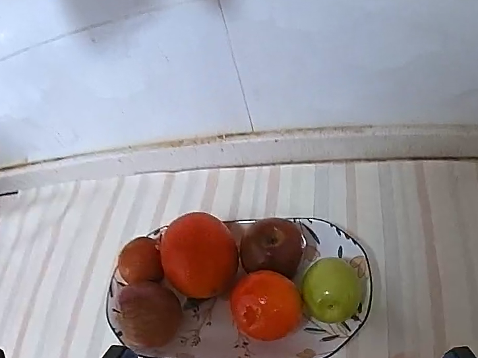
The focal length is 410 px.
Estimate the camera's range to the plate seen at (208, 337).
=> Roughly 38.9 cm.
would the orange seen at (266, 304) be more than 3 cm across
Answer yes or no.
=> Yes.
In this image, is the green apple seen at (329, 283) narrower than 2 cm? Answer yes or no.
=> No.
